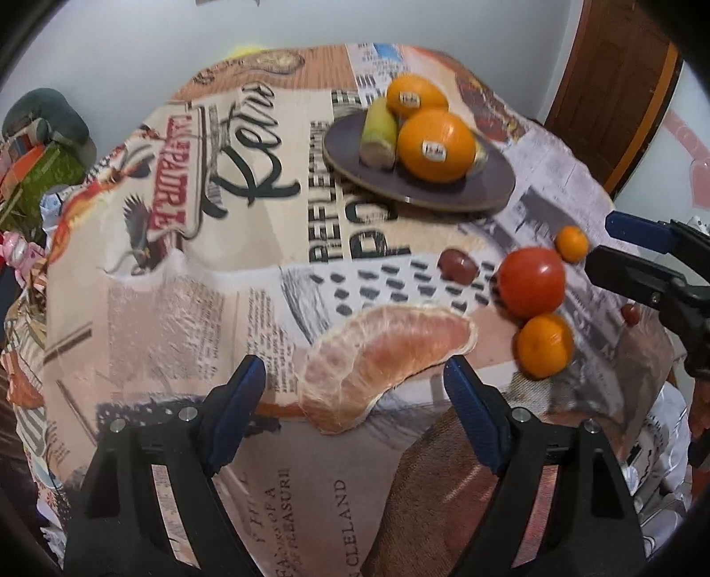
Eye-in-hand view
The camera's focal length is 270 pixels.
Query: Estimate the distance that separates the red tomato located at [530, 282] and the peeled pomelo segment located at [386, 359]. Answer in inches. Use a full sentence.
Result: Taking depth into account, the red tomato located at [530, 282] and the peeled pomelo segment located at [386, 359] are 3.7 inches apart.
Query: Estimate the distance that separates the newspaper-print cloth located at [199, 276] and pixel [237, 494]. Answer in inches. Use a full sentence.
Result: Taking depth into account, the newspaper-print cloth located at [199, 276] and pixel [237, 494] are 5.2 inches apart.
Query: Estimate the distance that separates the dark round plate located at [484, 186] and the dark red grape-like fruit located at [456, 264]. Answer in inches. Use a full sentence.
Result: Taking depth into account, the dark round plate located at [484, 186] and the dark red grape-like fruit located at [456, 264] are 4.6 inches apart.
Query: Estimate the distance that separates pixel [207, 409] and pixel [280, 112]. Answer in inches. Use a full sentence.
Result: Taking depth into account, pixel [207, 409] and pixel [280, 112] are 13.8 inches apart.
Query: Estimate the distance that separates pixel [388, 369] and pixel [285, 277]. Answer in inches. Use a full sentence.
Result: Taking depth into account, pixel [388, 369] and pixel [285, 277] are 3.5 inches apart.
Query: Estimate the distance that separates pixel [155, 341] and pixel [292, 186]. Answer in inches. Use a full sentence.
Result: Taking depth into account, pixel [155, 341] and pixel [292, 186] are 6.4 inches apart.
